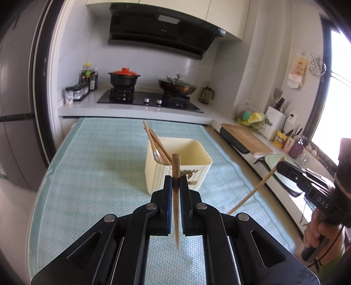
Tell me how far into the scene the teal cloth at 92,166 sits, measured from the camera. (Unit: inches) Answer: 15.5 inches
In terms of distance to the camera, which is greater: the spot at 242,209 or the spot at 204,34? Answer: the spot at 204,34
How distant is the teal cloth at 92,166 from the spot at 232,92 in inches? Answer: 44.0 inches
Find the real distance, not the image one, between the spot at 179,39 and the spot at 204,34. (Unit: inches) Answer: 8.9 inches
Estimate depth: the spot at 70,182. (Unit: inches) Answer: 12.2 inches
depth from camera for the spot at 130,179
(Unit: inches) Answer: 15.8 inches
The spot at 232,92 is less than 20 inches from camera, true? Return a boolean. Answer: false
